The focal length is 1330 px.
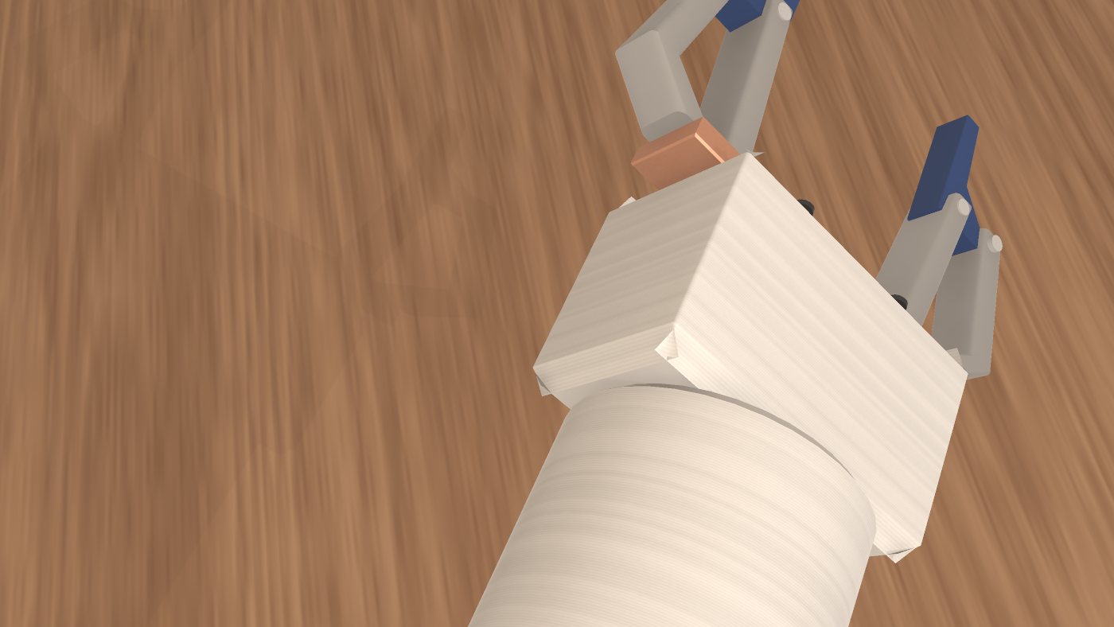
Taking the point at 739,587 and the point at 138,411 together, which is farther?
the point at 138,411

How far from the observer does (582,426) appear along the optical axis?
26.3 centimetres

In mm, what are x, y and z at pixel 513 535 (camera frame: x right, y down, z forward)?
(-8, 43, 259)

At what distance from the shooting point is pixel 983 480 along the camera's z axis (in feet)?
1.69

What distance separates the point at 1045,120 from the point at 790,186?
5.10 inches

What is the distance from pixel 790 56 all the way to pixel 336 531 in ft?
1.04

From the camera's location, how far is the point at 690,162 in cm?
29.2

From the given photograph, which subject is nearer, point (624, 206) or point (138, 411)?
point (624, 206)

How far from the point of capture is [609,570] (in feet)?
0.77

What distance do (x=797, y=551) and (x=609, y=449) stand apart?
39mm

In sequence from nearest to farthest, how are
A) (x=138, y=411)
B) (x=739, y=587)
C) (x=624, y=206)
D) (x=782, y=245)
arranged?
(x=739, y=587), (x=782, y=245), (x=624, y=206), (x=138, y=411)

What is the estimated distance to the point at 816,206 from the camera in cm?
59.2

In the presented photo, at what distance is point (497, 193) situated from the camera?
59.6 cm

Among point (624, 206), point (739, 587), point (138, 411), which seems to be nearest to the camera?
point (739, 587)

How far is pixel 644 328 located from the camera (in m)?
0.26

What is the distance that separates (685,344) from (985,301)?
0.12 m

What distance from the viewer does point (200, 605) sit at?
19.18 inches

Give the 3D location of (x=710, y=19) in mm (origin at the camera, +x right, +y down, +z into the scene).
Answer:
(35, -67, 302)

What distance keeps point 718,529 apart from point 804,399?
43 mm

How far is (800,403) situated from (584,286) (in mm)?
55

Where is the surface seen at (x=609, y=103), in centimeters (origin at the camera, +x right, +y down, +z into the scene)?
(2.5, -9.9, 62.7)

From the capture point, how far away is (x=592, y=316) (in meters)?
0.28
